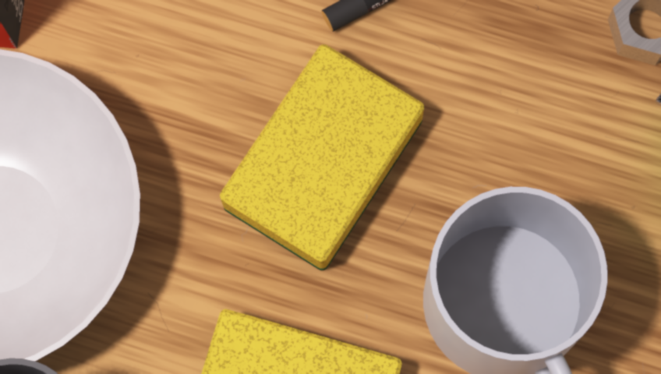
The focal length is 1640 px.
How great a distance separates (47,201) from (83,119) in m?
0.055

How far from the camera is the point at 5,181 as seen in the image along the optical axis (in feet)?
3.049

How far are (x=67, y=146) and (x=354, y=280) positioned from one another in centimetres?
17.8

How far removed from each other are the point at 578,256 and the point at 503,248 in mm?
51

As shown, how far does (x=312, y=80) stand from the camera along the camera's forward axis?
91.3cm

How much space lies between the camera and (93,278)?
2.941 ft

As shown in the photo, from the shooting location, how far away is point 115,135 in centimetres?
88.3

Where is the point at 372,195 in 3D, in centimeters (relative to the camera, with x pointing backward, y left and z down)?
(-91.9, -2.3, 0.5)

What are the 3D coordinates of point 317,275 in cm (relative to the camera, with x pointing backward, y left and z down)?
(-91.8, 0.7, 5.0)

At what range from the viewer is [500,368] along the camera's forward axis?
854 millimetres

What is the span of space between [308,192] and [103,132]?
11.7 centimetres

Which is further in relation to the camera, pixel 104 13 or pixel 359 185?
pixel 104 13

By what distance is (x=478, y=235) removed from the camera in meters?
0.918

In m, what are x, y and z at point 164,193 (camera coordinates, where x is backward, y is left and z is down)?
(-0.931, 0.095, 0.004)

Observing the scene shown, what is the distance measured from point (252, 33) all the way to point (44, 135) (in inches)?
5.28

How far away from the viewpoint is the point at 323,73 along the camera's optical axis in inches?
35.98

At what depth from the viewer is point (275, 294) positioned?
36.08 inches

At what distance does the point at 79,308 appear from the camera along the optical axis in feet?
2.903

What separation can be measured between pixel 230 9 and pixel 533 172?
200 millimetres
